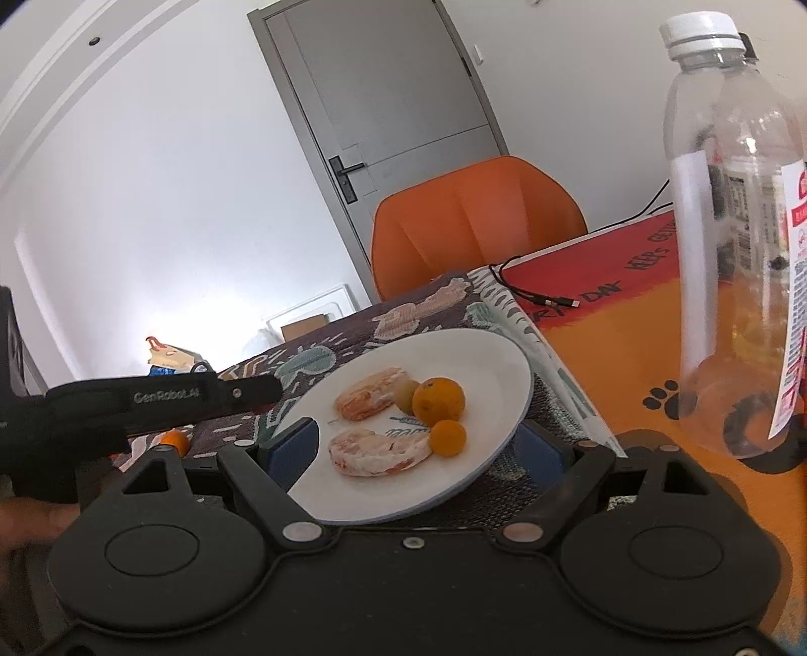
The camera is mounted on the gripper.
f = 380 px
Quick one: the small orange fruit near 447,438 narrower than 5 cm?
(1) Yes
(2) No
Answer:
(1) Yes
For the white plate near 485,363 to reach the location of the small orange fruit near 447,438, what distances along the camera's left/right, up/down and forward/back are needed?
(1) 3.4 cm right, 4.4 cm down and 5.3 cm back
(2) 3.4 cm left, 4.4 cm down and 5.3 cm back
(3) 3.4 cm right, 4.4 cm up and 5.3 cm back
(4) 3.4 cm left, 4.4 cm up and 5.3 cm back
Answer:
(2) 3.4 cm left, 4.4 cm down and 5.3 cm back
